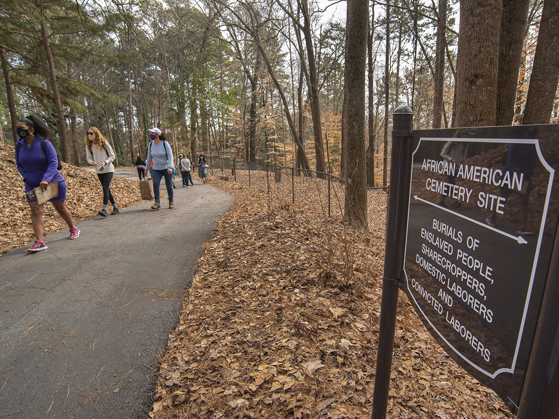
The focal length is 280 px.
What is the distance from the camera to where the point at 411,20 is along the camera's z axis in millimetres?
16562

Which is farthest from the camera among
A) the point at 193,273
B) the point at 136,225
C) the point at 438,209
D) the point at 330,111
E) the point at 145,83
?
the point at 145,83

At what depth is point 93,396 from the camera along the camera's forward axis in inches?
86.7

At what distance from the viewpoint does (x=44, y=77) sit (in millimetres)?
15773

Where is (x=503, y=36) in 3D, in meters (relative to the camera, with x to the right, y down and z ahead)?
(3.39, -2.63, 4.23)

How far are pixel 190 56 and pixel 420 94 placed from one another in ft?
66.5

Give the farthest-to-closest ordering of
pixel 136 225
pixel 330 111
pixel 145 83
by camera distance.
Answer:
pixel 145 83 → pixel 330 111 → pixel 136 225

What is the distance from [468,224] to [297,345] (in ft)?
7.21

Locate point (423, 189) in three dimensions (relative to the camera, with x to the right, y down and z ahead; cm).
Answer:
(67, -9, 130)

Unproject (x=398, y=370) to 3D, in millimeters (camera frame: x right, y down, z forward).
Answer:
(1068, 1450, 2521)

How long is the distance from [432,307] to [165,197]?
11.5 meters

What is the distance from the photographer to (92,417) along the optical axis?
6.68 feet

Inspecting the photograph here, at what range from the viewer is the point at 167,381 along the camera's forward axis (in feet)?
7.79

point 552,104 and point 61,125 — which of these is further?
point 61,125

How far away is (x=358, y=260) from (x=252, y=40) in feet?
38.7

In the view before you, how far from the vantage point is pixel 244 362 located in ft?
8.40

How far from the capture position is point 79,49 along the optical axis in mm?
13047

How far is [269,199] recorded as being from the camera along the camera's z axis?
29.0 feet

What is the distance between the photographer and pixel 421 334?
3.11 meters

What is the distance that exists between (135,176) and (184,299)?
19.5 m

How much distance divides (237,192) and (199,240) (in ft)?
23.7

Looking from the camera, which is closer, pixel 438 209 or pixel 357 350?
pixel 438 209

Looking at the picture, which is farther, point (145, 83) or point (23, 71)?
point (145, 83)
